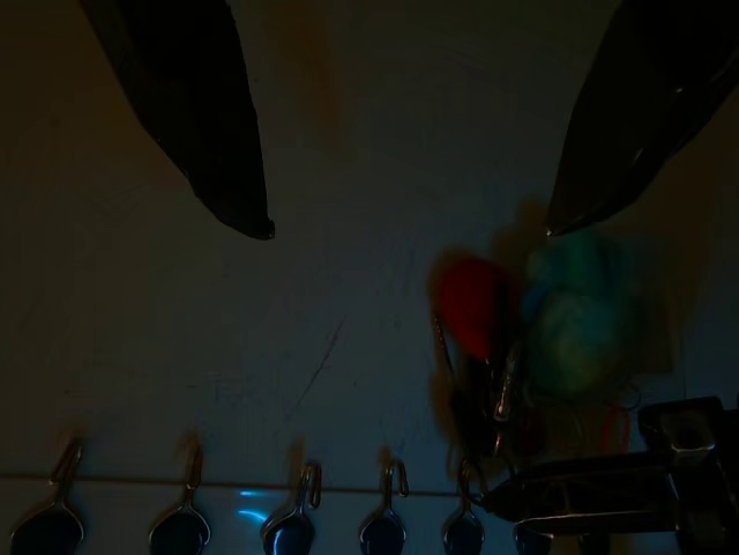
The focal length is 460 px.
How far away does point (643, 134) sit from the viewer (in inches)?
2.94

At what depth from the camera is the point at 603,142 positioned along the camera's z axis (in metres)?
0.082

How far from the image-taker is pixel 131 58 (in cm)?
6.4

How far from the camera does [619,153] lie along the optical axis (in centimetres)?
7.9

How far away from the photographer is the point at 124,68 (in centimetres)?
6.6

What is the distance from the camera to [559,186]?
10.2 centimetres

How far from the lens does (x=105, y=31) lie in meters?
0.062

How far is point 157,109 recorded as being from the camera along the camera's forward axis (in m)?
0.070

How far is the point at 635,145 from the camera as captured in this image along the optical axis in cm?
7.6
